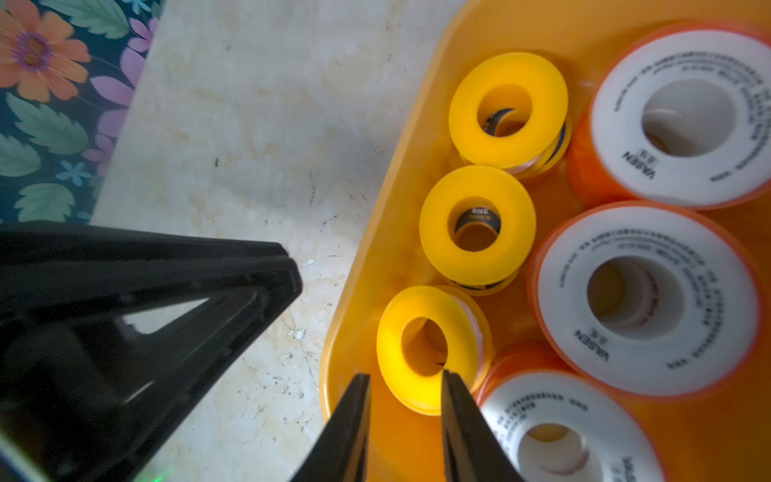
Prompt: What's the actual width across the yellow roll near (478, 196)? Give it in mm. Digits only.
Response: 54

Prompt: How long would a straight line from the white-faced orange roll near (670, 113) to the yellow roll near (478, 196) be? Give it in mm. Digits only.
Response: 92

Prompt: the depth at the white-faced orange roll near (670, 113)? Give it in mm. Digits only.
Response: 122

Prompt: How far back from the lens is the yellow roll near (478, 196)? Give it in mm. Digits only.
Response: 132

